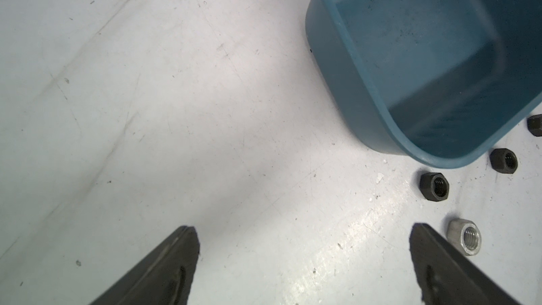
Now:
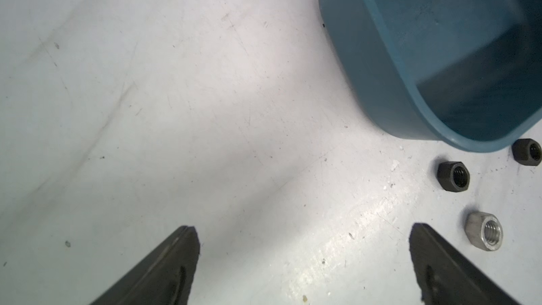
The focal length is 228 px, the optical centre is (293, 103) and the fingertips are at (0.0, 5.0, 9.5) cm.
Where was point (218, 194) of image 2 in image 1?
[216, 211]
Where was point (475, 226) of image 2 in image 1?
[455, 232]
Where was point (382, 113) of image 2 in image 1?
[364, 132]
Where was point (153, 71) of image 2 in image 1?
[155, 100]
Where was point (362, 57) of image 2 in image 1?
[344, 84]
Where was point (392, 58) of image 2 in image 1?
[366, 88]
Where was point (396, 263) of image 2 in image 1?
[382, 270]
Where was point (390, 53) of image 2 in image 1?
[364, 84]
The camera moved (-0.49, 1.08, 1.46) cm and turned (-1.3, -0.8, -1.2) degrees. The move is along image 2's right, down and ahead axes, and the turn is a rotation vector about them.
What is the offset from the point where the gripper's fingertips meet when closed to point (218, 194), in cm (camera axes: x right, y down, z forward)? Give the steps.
In image 1: (216, 211)
Lens distortion: small, but non-square pixels can throw off triangulation
Depth ~ 13.8 cm
Right of the camera ~ -4.6 cm
Down from the camera ~ 5.2 cm
Offset = (right, down, depth) - fingertips = (-4.6, 5.2, 13.8) - (0.0, 5.0, 9.5) = (-4.6, 0.2, 4.3) cm
Would closing now pinch that exact spot? no
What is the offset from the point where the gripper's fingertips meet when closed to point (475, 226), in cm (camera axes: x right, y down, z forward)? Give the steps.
In image 1: (455, 232)
Lens distortion: small
Without the rotation = (455, 232) rotated by (1.3, 0.8, 1.2) degrees = (455, 230)
Disparity in x = 455 - 475 = -20 px
Pixels from centre = 455 - 293 = 162 px
Depth = (focal length * move right - pixels from centre * move ahead) / disparity = (228 * (-0.49) - 162 * 1.46) / (-20) = (-111.72 - 236.52) / (-20) = -348.24 / (-20) = 17.4 cm
Right of the camera ~ 13.9 cm
Down from the camera ~ 8.8 cm
Offset = (right, down, depth) - fingertips = (13.9, 8.8, 17.4) - (0.0, 5.0, 9.5) = (13.9, 3.8, 7.9) cm
Would closing now pinch that exact spot? no
